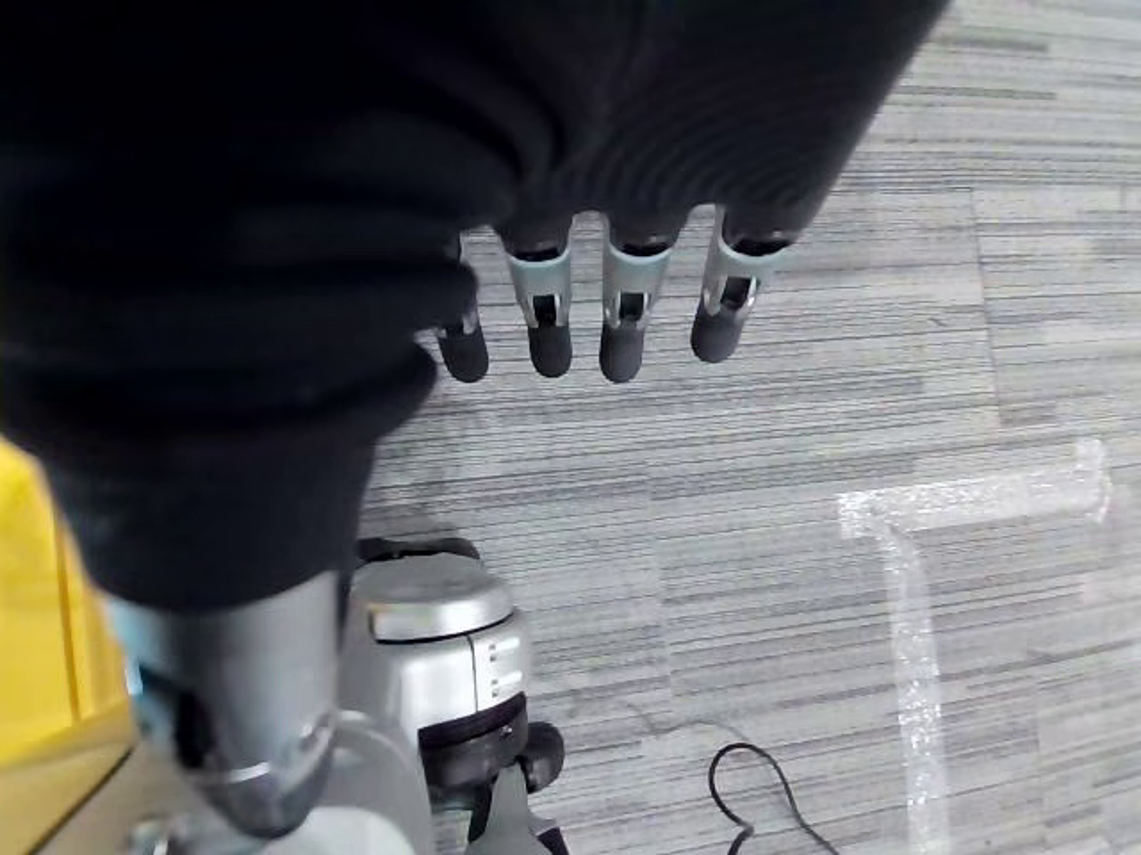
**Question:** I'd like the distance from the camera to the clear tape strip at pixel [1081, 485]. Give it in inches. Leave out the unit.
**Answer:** 28.5

